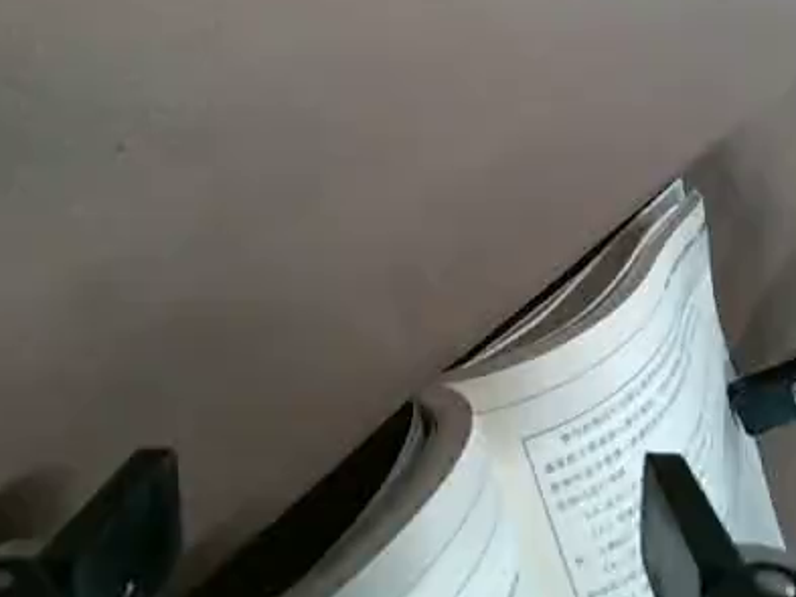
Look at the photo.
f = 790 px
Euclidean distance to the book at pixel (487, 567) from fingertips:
5cm.
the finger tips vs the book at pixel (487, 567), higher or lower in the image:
Higher.
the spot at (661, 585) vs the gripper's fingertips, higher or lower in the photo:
Lower.
